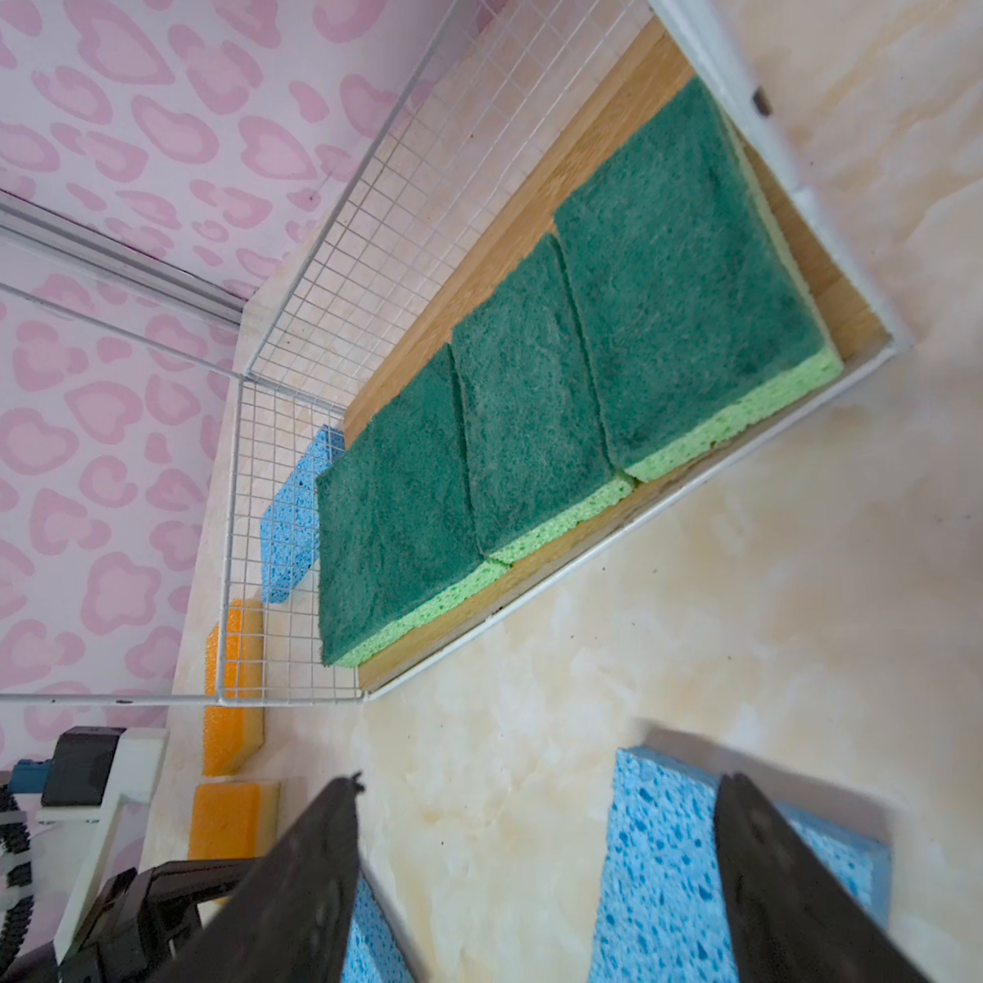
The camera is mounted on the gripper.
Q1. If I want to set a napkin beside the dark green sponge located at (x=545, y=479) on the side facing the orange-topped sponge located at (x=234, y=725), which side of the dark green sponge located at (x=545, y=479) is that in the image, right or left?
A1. left

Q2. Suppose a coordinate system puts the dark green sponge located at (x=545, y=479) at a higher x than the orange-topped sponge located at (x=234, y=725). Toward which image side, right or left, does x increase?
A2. right

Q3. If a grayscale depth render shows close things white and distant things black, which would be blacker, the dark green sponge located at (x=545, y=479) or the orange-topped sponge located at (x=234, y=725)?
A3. the orange-topped sponge

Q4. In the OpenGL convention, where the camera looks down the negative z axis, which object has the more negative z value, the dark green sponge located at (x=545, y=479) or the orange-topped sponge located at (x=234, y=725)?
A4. the orange-topped sponge

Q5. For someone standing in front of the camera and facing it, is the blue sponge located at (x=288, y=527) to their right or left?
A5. right

